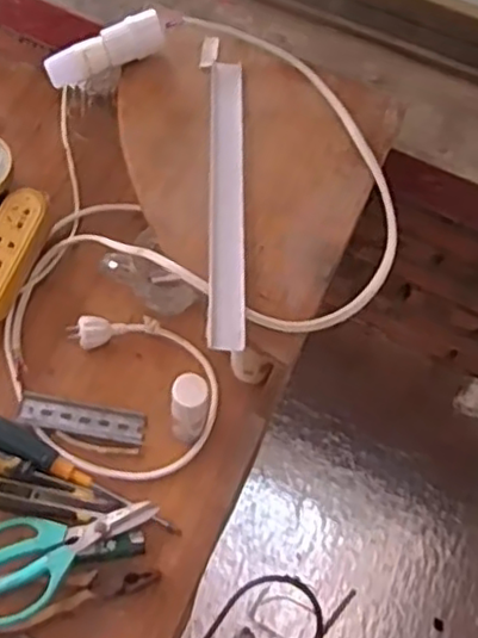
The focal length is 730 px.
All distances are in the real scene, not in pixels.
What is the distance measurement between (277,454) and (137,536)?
0.551 metres

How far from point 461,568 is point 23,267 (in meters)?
0.830

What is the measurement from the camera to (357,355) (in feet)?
4.455

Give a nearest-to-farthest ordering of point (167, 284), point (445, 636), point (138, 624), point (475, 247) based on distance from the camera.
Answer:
point (138, 624) < point (167, 284) < point (475, 247) < point (445, 636)

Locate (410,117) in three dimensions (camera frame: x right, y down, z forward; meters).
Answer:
(0.183, -0.222, 0.806)

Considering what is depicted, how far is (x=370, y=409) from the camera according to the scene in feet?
4.419

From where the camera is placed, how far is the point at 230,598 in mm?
1171

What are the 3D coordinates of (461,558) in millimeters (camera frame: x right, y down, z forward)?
(327, 353, 1218)

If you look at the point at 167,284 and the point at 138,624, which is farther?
the point at 167,284

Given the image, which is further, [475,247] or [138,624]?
[475,247]

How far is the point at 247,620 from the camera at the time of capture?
1.158m

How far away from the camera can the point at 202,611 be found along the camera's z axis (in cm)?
116.4

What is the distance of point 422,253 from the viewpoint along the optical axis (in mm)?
1051

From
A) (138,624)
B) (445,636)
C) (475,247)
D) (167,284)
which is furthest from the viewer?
(445,636)

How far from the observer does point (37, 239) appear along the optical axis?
0.776 meters

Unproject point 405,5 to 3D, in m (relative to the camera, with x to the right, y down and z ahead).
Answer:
(0.180, -0.343, 0.792)

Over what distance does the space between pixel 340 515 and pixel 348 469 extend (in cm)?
7.3

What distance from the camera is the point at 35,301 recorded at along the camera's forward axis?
807mm

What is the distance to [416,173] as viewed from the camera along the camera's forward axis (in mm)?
929

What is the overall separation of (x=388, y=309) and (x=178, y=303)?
548 mm

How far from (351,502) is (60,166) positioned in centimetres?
71.0

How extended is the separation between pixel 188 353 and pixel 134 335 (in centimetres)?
6.2
